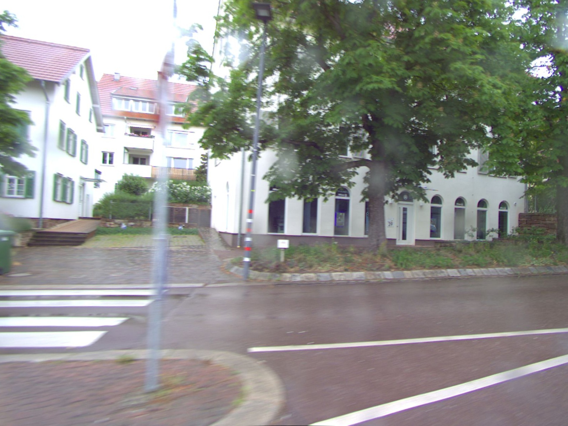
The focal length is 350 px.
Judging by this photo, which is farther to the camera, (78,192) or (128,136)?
(128,136)

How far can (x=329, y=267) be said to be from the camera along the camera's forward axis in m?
8.96

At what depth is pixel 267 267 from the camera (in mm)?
8731

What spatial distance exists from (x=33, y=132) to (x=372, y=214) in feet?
54.6

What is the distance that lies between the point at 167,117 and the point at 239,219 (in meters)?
12.8

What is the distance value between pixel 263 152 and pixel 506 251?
1035 centimetres

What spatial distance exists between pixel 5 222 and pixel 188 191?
9.63 metres

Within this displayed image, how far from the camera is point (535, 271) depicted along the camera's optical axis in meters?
9.53

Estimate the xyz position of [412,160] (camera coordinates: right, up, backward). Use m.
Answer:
(4.49, 1.75, -12.08)

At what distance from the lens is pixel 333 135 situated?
10.8 m

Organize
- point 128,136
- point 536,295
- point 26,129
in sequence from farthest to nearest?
point 128,136, point 26,129, point 536,295

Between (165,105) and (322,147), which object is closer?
(165,105)

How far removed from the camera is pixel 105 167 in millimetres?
33960

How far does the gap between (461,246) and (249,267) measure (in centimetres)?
768

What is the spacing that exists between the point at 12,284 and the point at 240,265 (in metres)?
4.88

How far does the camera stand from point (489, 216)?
20.8 metres

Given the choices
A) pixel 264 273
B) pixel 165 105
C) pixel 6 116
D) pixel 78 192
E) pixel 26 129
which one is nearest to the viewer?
pixel 165 105

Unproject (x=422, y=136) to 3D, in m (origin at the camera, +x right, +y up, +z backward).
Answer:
(5.30, 2.81, -13.22)

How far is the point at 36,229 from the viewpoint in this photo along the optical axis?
16156 mm

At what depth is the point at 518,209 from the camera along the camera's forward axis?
21.4 meters

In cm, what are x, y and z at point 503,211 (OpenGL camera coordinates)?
(1377, 9, -2152)

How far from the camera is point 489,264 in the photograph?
9.87 m

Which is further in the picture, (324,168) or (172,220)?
(172,220)
